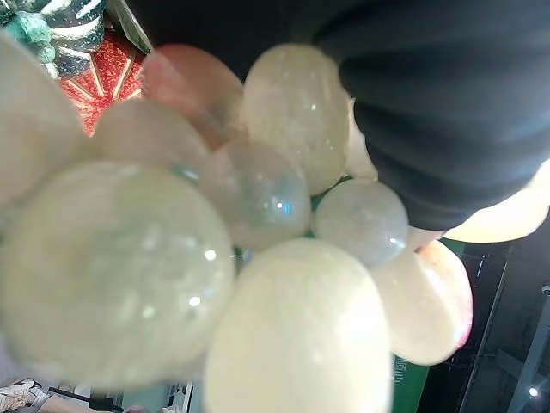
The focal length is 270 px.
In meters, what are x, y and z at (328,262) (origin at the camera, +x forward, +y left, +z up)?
(0.062, -0.011, -0.009)

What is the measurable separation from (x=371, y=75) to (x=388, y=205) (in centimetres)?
2.9

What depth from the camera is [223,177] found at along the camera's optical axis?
0.201 feet

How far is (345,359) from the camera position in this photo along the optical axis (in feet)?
0.18

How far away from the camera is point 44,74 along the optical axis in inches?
2.77

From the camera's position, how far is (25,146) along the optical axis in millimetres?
53

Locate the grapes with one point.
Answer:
(259, 259)

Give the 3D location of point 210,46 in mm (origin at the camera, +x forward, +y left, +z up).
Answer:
(63, 16, 41)

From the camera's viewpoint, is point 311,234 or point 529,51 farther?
point 311,234

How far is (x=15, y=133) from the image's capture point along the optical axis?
0.174ft

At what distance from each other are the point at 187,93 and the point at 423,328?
0.290 ft

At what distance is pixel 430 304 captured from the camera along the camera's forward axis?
3.02 inches

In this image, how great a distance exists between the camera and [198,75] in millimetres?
64

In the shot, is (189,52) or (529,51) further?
(189,52)

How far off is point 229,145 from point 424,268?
0.06m

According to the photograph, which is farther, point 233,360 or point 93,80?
point 93,80

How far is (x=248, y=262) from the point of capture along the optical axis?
0.07 meters

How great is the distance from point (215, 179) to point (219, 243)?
1.5 cm
